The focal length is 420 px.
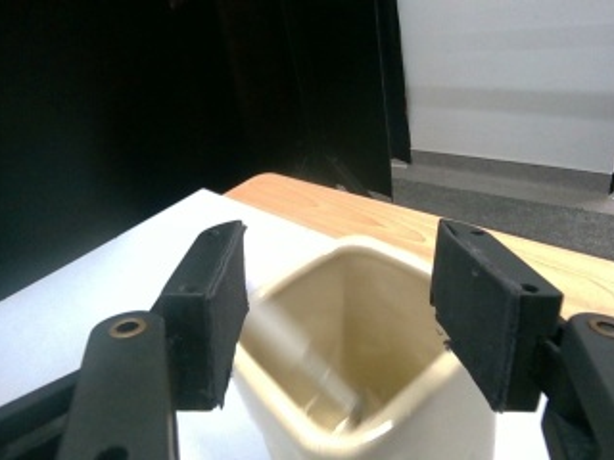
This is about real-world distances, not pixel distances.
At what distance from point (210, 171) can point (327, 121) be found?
394 millimetres

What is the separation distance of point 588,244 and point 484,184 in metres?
0.464

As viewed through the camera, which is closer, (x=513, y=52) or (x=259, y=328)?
(x=259, y=328)

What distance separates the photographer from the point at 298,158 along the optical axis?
1475 mm

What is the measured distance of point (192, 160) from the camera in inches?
46.81

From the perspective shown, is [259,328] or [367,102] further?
[367,102]

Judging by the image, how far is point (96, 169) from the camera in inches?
39.04

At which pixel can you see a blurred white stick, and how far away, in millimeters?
[309, 368], 211 millimeters

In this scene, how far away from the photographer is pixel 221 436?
23.7 cm

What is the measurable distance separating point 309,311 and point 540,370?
12.5 centimetres

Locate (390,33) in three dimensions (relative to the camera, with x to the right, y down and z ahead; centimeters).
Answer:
(31.1, -73.4, 155.2)

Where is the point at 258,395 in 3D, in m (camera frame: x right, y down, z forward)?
(-0.015, 0.052, 0.129)

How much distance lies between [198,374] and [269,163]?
1.371m

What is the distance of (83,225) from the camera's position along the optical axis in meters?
0.999

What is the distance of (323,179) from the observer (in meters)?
1.403

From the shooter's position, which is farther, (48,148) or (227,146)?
(227,146)

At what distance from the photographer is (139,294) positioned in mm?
373

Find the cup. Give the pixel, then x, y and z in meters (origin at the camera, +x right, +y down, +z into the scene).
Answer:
[415,411], at (0.030, 0.050, 0.116)

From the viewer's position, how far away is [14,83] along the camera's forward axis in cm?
83.5
